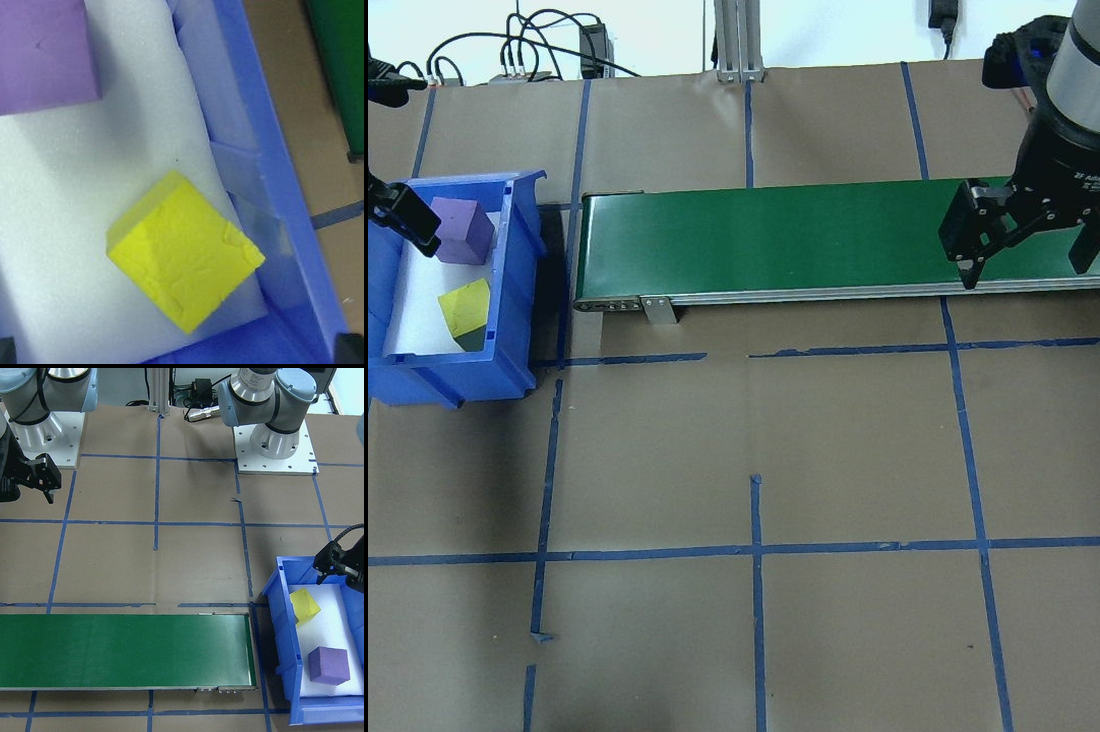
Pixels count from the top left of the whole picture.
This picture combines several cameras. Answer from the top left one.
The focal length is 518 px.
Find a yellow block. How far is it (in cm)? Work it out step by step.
Pixel: (184, 249)
Edge pixels: (141, 289), (218, 213)
Apparent size = √((218 − 141)² + (289 − 213)²) = 108 px
Physical size ≈ 5.7 cm
Depth = focal length × physical size / apparent size = 518 × 5.7 / 108 = 27.3 cm
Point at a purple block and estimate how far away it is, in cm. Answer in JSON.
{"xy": [35, 47], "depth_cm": 26.3}
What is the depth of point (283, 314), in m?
0.302
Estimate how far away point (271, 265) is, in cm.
28.0
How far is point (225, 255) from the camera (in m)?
0.273
